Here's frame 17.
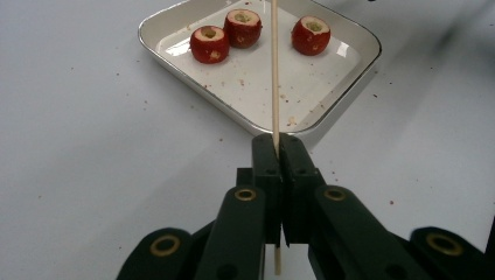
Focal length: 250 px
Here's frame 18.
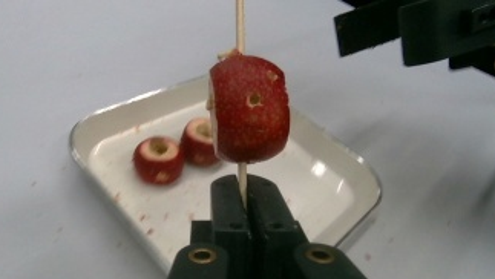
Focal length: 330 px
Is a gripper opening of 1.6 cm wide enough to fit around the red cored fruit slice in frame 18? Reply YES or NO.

NO

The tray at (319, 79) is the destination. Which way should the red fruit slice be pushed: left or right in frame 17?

right

